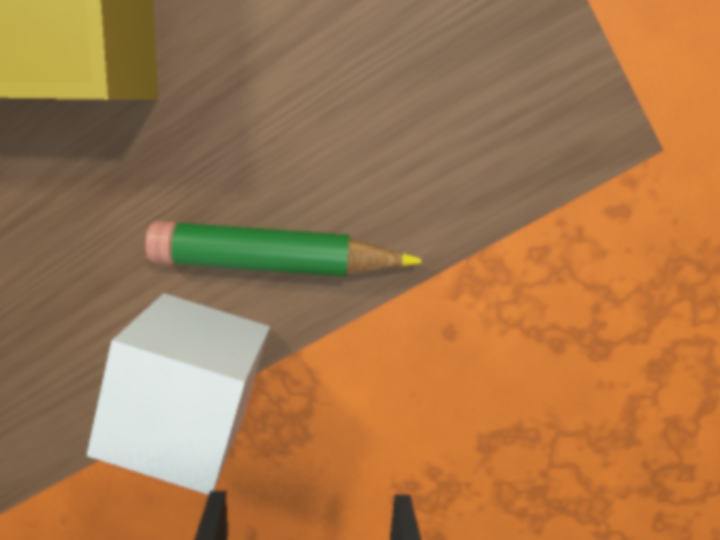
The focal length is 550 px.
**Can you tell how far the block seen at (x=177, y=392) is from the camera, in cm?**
Approx. 17.4 cm

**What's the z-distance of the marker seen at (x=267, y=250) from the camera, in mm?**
Approx. 189 mm

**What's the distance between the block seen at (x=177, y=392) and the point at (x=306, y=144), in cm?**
Approx. 9.4 cm

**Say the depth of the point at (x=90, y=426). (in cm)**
Approx. 23.0 cm

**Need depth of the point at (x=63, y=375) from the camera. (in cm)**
Approx. 22.3 cm

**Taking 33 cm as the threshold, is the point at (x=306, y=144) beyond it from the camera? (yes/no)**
No

